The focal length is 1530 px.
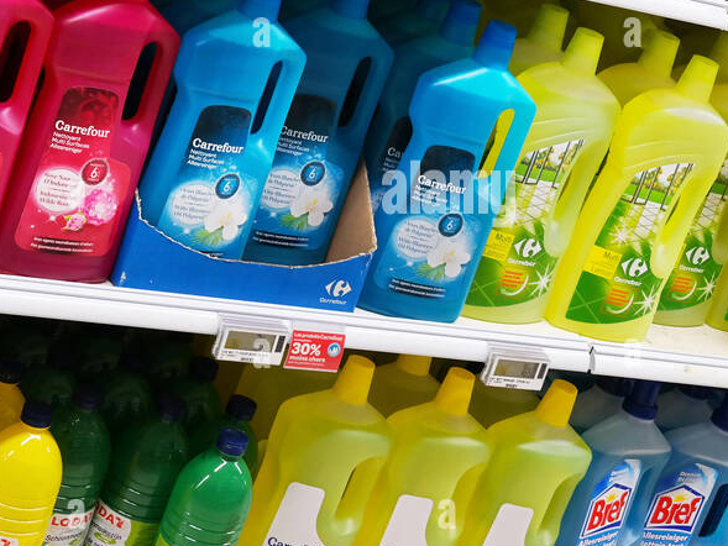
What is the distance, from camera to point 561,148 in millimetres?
2171

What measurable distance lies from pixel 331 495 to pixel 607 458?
0.46 metres

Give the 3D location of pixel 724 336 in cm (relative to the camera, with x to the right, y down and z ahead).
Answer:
(59, 11, 249)

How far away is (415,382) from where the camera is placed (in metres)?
2.40

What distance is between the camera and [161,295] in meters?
2.03

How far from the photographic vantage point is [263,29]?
1.91 metres

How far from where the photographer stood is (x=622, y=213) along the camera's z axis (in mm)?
2247

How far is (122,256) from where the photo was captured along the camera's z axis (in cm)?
200

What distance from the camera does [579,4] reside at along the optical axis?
2500 millimetres

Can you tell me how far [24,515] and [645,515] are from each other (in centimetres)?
102

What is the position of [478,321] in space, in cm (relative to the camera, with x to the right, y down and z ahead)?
(17, 7, 226)

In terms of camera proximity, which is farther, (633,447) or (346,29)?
(633,447)

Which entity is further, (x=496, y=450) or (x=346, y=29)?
(x=496, y=450)

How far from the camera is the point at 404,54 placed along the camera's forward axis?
2121 millimetres

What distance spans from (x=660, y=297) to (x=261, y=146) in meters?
0.79

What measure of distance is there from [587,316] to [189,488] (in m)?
0.64

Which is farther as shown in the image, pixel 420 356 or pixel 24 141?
pixel 420 356

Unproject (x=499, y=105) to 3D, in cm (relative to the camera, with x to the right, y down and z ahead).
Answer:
(18, -23, 207)

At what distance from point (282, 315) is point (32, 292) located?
338 mm

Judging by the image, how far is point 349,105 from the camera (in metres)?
2.13

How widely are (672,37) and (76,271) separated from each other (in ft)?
3.08
